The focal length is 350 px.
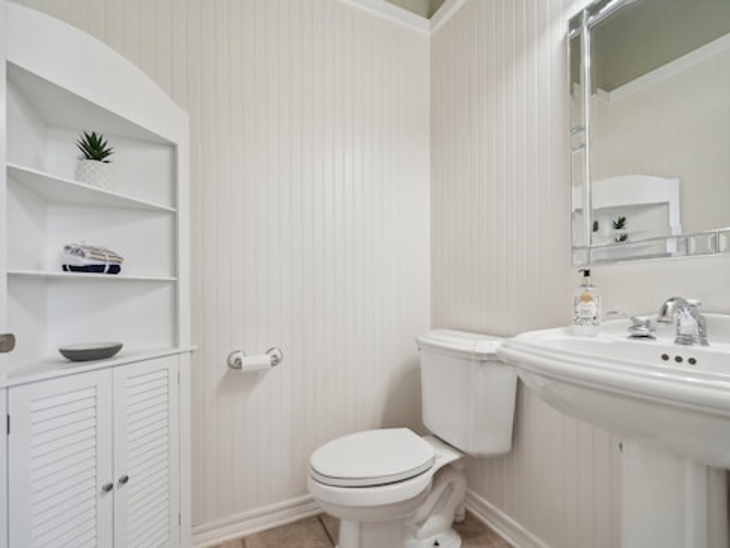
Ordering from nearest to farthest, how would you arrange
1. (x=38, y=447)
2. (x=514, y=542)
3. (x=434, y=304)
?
1. (x=38, y=447)
2. (x=514, y=542)
3. (x=434, y=304)

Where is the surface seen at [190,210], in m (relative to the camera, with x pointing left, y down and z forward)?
(0.66, -0.24, 1.35)

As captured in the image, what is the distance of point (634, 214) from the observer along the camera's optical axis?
1.02 meters

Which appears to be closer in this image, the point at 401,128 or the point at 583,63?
the point at 583,63

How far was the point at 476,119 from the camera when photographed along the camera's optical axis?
1579 millimetres

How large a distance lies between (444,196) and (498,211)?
374mm

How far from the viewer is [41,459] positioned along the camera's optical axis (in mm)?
855

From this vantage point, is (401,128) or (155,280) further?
(401,128)

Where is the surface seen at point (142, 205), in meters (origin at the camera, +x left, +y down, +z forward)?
(0.75, -0.23, 1.20)

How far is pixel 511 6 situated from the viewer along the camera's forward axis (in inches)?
56.0

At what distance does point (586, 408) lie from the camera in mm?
649

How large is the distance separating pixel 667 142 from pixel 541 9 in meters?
0.71

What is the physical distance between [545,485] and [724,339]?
0.74 m

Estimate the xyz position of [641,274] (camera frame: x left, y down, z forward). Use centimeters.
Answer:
(-81, 1, 99)

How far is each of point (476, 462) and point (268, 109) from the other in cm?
179

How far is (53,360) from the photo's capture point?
3.46ft

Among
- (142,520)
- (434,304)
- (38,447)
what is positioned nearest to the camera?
(38,447)

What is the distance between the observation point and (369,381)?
1.67 m

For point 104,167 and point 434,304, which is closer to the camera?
point 104,167

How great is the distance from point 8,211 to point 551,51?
5.76ft

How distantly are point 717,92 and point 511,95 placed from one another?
660 mm

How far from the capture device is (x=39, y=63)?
948mm

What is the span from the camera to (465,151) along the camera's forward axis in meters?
1.63
